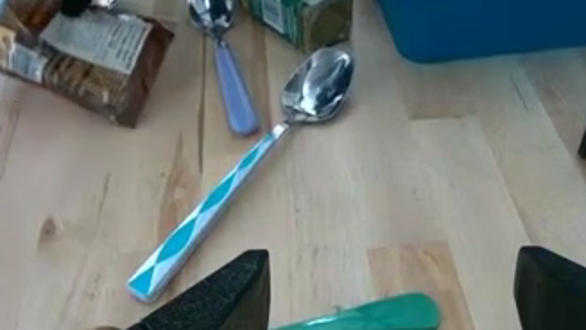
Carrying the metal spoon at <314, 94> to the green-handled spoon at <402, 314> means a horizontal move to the right in the frame.
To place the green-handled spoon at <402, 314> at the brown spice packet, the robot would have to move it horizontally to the left in the image.
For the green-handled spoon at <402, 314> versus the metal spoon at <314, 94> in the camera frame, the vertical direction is down.
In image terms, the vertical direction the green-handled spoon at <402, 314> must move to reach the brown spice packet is up.
